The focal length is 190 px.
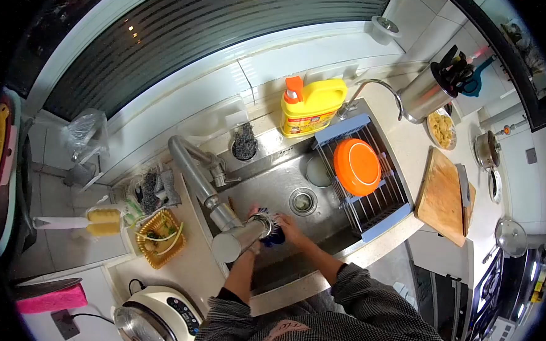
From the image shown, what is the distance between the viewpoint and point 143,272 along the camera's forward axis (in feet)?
1.531

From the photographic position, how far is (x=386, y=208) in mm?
599

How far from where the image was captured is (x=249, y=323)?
13.09 inches

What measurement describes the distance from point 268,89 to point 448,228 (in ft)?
2.734

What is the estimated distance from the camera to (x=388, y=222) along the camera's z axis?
52.0 centimetres

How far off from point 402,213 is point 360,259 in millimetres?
219

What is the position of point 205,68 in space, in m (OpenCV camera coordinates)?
(-0.190, -0.290, 0.455)

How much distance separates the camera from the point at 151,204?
0.465 m

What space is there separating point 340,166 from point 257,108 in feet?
0.974

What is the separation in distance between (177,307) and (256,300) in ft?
0.848

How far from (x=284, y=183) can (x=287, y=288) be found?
1.295 feet

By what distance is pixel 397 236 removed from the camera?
50.7cm

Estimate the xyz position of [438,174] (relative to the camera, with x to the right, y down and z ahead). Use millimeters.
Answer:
(624, 5, 516)

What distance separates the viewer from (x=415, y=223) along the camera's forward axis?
0.513 m

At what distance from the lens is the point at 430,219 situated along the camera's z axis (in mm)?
493

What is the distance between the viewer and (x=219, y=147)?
1.843 feet

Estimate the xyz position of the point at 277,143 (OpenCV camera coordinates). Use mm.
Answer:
(14, -82, 582)
